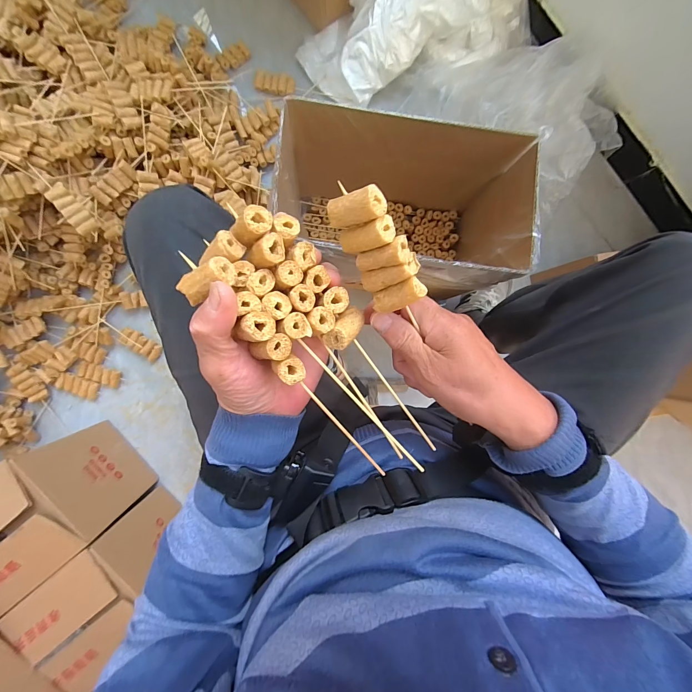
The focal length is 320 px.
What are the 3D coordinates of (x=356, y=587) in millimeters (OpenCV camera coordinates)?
(8, 176, 234)

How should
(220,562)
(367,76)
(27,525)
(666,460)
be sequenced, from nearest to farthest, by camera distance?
1. (220,562)
2. (27,525)
3. (367,76)
4. (666,460)

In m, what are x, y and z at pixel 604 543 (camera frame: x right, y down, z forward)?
(0.205, 0.157, 0.255)

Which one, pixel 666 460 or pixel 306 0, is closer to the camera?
pixel 306 0

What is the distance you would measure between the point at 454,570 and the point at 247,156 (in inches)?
32.32

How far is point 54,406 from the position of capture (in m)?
0.76

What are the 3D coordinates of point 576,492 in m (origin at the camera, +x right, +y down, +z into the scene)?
(0.174, 0.111, 0.244)

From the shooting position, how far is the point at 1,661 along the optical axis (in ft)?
1.67

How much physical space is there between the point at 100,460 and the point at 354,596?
696 millimetres

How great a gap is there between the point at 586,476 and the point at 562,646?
10.7cm

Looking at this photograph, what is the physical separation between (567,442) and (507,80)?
73.1cm

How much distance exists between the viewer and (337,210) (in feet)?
0.66

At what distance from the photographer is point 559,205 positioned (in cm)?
68.0

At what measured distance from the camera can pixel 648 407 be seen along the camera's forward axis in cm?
32.8

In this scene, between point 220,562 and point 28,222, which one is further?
point 28,222

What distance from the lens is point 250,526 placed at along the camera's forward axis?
0.27m

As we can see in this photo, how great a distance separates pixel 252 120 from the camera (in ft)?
2.34

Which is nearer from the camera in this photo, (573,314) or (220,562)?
(220,562)

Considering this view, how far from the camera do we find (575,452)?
9.00 inches

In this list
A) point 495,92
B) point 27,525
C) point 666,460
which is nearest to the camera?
point 27,525

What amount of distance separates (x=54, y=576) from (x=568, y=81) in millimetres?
1270

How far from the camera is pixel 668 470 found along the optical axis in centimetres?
82.3

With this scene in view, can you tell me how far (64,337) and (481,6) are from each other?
1.14 meters
